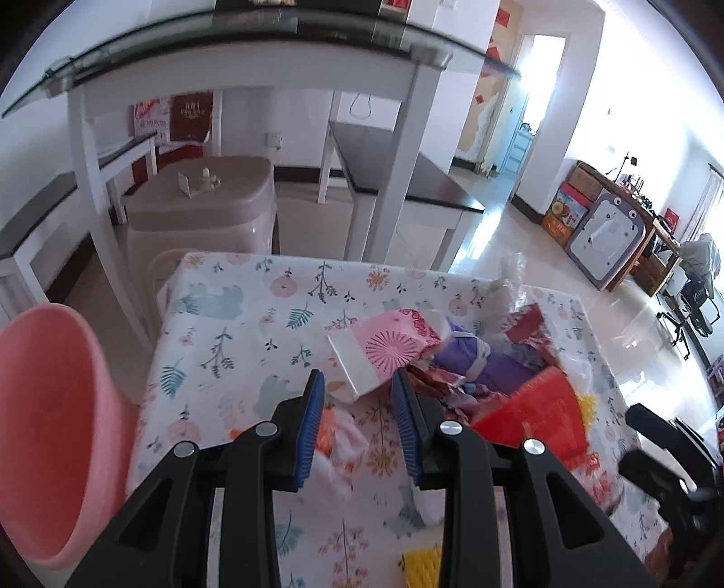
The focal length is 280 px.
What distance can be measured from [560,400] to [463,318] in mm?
150

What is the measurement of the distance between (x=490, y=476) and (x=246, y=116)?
169.3cm

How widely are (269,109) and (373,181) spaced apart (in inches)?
45.02

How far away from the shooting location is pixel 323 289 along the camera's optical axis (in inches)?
9.90

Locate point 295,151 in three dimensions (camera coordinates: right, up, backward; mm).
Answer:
(-377, 911, -1416)

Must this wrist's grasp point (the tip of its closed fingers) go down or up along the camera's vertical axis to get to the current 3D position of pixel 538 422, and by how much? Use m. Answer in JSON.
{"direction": "down", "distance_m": 0.030}

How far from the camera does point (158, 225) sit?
352mm

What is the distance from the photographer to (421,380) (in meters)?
0.181

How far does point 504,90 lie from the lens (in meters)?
2.055

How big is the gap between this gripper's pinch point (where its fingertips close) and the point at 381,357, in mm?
37

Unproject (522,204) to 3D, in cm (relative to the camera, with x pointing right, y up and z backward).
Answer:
(153.3, 97.2, -218.9)

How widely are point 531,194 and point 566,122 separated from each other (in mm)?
812

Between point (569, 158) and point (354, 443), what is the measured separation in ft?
8.668

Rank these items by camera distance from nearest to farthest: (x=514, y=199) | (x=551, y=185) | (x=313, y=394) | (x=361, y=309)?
(x=313, y=394), (x=361, y=309), (x=551, y=185), (x=514, y=199)

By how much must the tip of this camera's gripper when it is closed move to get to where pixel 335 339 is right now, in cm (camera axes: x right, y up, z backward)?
(-1.5, 1.5, -4.0)

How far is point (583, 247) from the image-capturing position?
5.423ft

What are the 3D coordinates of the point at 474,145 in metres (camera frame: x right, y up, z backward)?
(1.318, 1.860, -2.626)

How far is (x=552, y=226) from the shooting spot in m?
1.957

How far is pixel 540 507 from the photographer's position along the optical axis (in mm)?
42

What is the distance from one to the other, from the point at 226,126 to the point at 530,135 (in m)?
3.493

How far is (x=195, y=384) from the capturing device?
16.7 cm

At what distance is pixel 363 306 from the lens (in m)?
0.250

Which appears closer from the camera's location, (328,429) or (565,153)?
(328,429)

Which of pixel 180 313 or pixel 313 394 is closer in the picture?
pixel 313 394

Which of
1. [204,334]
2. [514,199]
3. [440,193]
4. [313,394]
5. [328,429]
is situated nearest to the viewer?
[313,394]

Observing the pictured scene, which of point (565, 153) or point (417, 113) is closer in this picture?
point (417, 113)

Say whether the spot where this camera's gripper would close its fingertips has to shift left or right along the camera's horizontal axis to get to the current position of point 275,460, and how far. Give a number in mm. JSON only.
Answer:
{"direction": "left", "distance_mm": 24}
